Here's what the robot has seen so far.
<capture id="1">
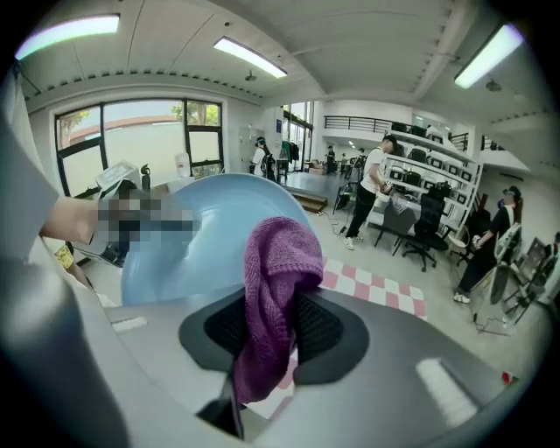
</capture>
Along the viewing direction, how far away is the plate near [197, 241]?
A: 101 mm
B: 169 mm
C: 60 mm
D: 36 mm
B
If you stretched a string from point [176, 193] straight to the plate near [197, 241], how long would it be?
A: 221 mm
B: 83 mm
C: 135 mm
B
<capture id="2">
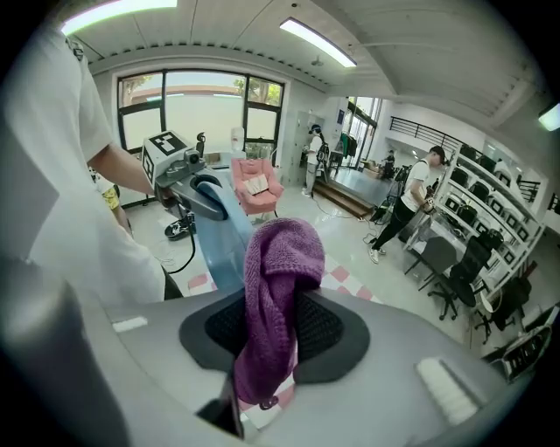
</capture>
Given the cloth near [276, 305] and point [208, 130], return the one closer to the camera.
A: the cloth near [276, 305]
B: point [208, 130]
A
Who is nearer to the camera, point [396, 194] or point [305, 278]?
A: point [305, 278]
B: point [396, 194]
A
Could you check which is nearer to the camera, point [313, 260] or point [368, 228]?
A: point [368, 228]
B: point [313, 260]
B
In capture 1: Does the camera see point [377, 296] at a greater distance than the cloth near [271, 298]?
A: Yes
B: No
A
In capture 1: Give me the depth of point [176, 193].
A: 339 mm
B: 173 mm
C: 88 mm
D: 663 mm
B
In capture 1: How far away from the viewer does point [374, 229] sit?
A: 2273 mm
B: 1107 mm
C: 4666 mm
A
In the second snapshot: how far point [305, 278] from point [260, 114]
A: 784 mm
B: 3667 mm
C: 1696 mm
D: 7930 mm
B
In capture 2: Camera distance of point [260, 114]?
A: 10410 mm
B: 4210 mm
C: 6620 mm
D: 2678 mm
D
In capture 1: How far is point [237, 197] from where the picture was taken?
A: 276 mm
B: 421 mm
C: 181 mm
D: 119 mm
C
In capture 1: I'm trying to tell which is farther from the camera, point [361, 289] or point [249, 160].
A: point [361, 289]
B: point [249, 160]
B
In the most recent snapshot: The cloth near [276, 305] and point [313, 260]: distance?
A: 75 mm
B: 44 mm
B
